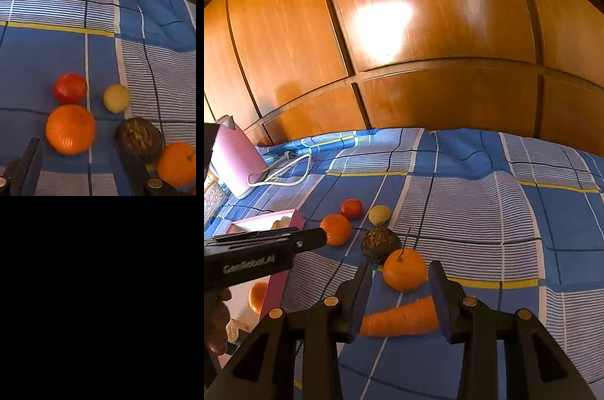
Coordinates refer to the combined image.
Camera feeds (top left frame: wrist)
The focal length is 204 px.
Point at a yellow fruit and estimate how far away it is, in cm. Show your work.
Position in the image: (116, 98)
Opposite edges: (115, 84), (117, 113)
Size in pixels = √((117 - 115)² + (113 - 84)²) = 29 px
Real size ≈ 2.7 cm
Depth = focal length × real size / size in pixels = 204 × 2.7 / 29 = 19.0 cm
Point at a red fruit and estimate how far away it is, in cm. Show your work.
Position in the image: (70, 88)
Opposite edges: (53, 89), (87, 88)
Size in pixels = √((87 - 53)² + (89 - 88)²) = 34 px
Real size ≈ 3.0 cm
Depth = focal length × real size / size in pixels = 204 × 3.0 / 34 = 18.0 cm
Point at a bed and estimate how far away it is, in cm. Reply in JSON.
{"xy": [44, 44], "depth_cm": 21.6}
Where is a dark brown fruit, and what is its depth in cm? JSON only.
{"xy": [137, 138], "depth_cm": 15.8}
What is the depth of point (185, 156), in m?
0.14
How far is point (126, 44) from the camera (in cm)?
23.9
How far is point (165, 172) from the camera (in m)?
0.15
